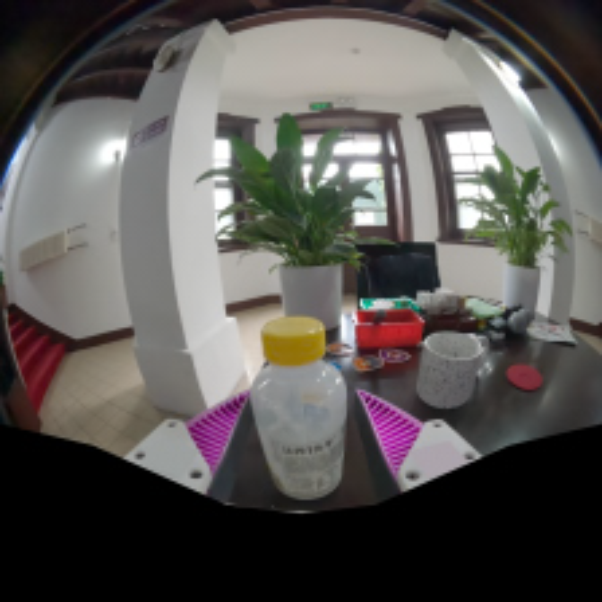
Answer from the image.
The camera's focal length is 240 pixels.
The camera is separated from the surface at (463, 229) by 109.6 in.
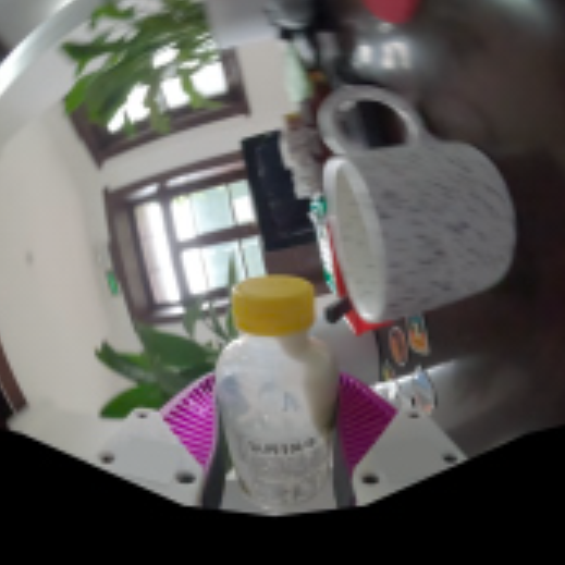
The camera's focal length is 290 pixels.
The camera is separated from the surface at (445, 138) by 5.6 in.
